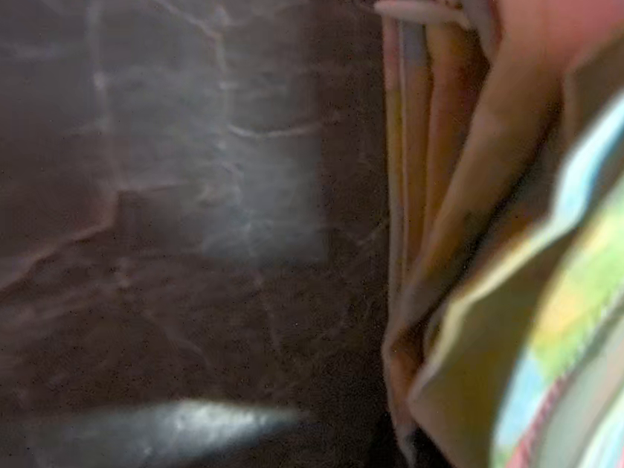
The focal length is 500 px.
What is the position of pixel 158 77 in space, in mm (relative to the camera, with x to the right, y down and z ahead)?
(-19, -19, 66)

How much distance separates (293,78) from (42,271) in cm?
3.8

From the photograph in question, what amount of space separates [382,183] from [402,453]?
4.1cm

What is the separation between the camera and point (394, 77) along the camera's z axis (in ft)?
0.264

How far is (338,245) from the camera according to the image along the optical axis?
8.8 cm

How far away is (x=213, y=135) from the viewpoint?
0.236 feet

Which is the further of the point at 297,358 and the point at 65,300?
the point at 297,358

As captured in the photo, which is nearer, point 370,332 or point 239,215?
point 239,215

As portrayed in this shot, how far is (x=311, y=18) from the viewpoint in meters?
0.073

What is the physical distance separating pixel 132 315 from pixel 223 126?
26 mm

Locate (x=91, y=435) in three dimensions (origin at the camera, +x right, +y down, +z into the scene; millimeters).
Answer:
(-28, 24, 77)

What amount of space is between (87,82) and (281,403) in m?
0.056

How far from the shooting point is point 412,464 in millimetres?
83

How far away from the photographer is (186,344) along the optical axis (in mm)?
80

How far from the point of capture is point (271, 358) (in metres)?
0.088

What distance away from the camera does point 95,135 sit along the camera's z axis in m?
0.065

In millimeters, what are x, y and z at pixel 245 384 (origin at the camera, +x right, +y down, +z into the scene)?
(-9, 21, 87)

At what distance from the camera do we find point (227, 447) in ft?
0.293

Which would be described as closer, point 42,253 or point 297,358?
point 42,253

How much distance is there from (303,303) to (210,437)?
0.074 feet
